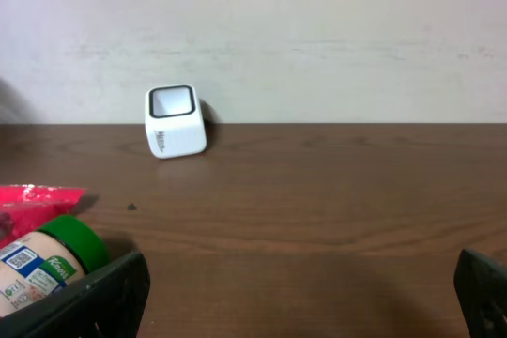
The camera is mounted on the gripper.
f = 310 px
<question>State the lateral offset of the red bag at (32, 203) with respect to the gripper tips. Report lengths in inches.</question>
<answer>left: 11.9</answer>
<question>Estimate how far from the lens the red bag is. Report lengths in inches.</question>
<answer>13.4</answer>
